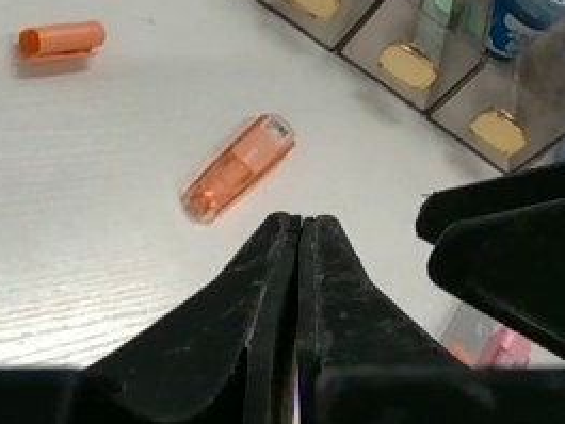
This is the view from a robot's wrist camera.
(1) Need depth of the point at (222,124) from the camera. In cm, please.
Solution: 47 cm
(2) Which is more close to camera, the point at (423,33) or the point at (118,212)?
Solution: The point at (118,212)
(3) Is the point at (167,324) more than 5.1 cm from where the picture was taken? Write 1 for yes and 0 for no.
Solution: 1
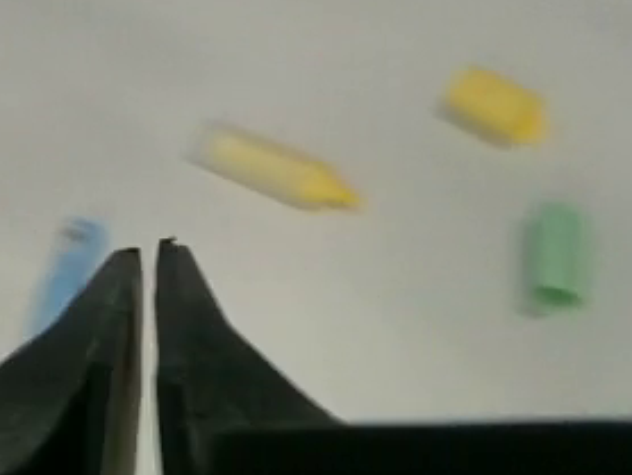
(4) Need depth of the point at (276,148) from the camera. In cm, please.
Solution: 46 cm
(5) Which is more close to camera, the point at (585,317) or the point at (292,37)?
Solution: The point at (585,317)
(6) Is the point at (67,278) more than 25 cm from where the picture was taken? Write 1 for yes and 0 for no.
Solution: 1
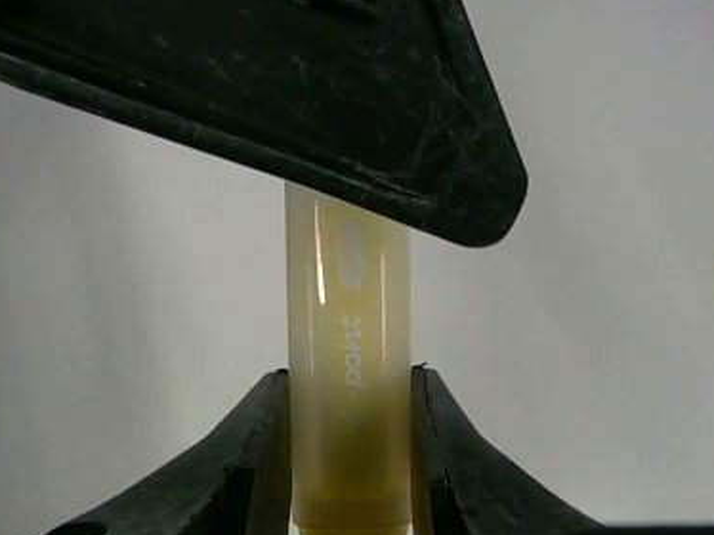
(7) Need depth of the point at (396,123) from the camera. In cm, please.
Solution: 10 cm
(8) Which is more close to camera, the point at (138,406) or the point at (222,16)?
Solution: The point at (222,16)
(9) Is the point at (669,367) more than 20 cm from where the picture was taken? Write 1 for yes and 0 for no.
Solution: 1
